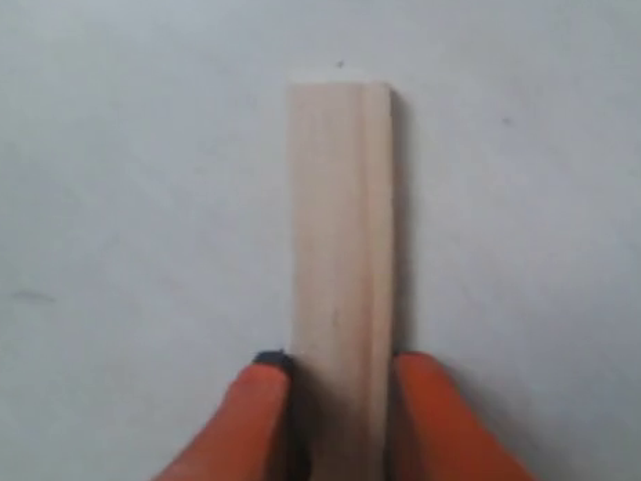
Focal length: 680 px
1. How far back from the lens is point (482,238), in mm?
Its depth is about 115mm.
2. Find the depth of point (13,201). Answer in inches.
Estimated at 4.8in.
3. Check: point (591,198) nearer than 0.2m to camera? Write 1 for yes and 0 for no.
1
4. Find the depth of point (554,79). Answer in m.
Roughly 0.108m.
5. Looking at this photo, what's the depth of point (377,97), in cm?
Looks like 10.9cm.
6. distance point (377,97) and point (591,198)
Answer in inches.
1.5in or so.
